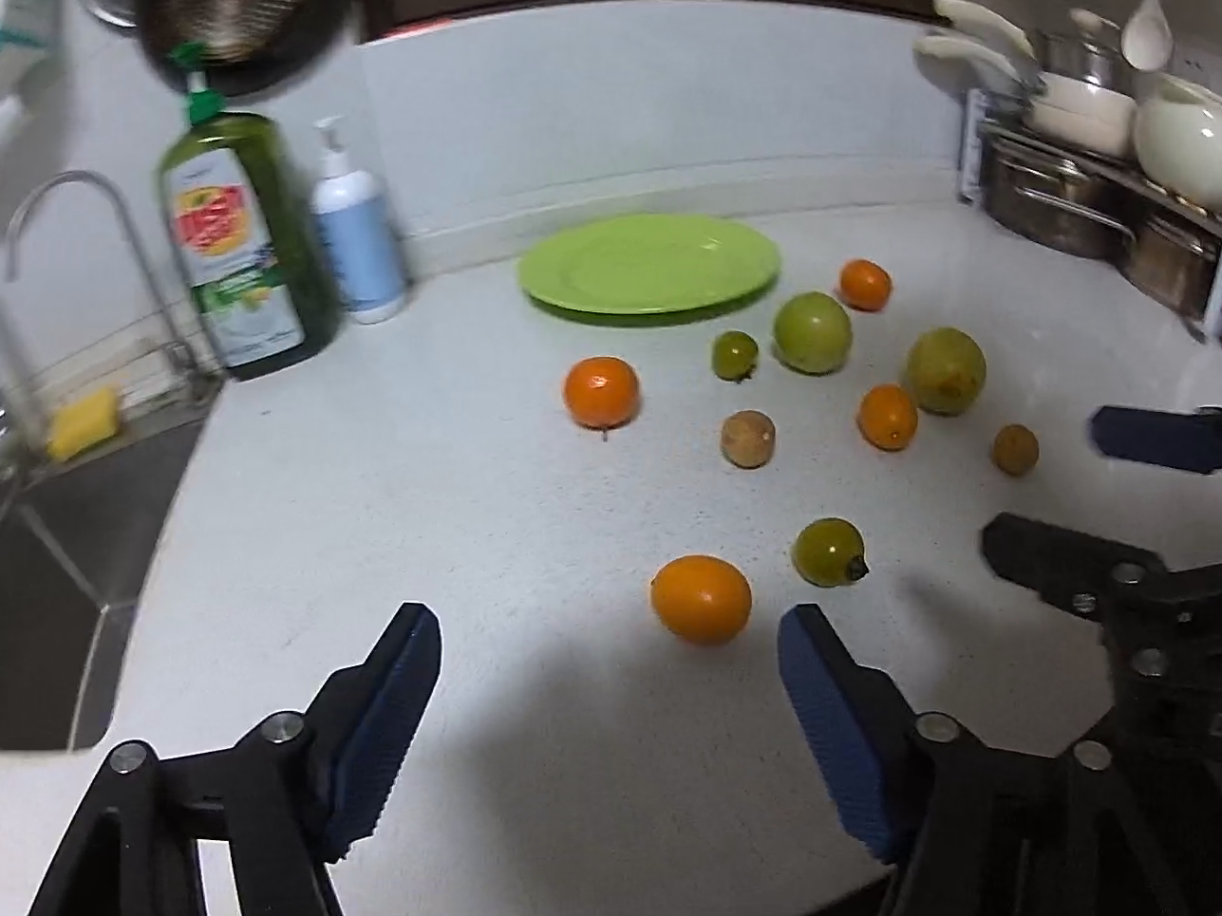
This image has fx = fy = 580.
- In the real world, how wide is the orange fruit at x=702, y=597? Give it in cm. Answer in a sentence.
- Side to side, the width of the orange fruit at x=702, y=597 is about 3.7cm.
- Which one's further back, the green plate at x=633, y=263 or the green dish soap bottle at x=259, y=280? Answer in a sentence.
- Measured from the camera, the farther of the green plate at x=633, y=263 and the green dish soap bottle at x=259, y=280 is the green plate.
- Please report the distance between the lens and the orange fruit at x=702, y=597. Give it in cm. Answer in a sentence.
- From the viewpoint of this photo, the orange fruit at x=702, y=597 is 20.5cm away.
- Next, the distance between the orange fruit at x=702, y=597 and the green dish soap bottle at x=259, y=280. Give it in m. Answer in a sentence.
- The straight-line distance between the orange fruit at x=702, y=597 and the green dish soap bottle at x=259, y=280 is 0.408m.
